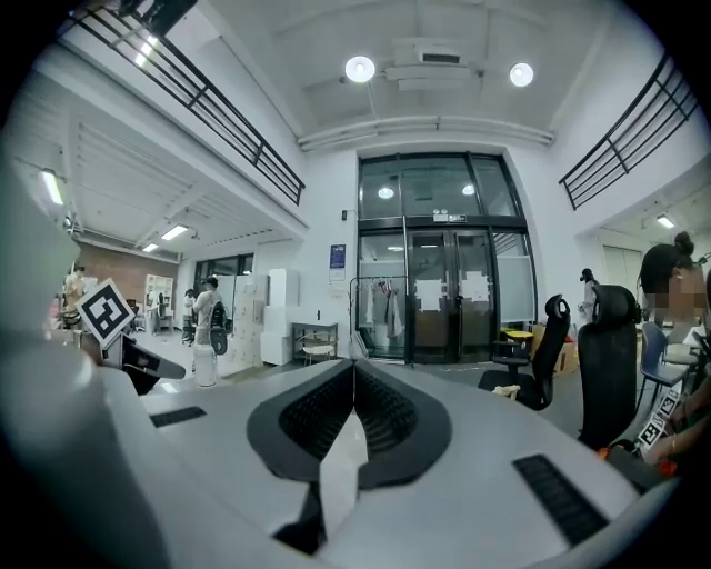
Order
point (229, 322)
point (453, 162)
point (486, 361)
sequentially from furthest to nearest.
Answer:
point (229, 322) > point (453, 162) > point (486, 361)

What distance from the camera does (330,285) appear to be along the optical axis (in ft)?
9.516

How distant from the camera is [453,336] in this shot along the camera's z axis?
2576mm

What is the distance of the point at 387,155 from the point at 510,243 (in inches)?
127.52

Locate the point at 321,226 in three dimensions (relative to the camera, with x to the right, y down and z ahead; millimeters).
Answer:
(-699, -1022, 3106)

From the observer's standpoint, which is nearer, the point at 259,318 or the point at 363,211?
the point at 259,318

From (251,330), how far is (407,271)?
117.90 inches

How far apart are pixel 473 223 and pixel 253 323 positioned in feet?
14.473

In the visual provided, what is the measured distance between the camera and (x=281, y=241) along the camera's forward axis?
326.9cm

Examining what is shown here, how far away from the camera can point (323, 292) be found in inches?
114.60

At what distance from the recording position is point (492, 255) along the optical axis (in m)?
2.561

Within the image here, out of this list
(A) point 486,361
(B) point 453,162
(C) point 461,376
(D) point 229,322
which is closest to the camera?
(C) point 461,376

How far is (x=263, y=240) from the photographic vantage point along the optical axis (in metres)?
3.349

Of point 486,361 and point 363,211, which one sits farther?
point 363,211

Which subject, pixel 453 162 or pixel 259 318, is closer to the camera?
pixel 259 318

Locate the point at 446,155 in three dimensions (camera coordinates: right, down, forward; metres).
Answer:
(1.995, -2.824, 3.046)

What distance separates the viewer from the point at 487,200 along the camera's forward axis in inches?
109.14

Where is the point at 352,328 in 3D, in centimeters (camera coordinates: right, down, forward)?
(-9.1, 83.0, 277.6)

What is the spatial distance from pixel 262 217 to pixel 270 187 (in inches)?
17.59

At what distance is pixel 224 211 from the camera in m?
2.364

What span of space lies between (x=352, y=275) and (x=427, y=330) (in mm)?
1599

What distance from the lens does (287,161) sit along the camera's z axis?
9.314 feet

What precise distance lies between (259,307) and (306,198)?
93.28 inches
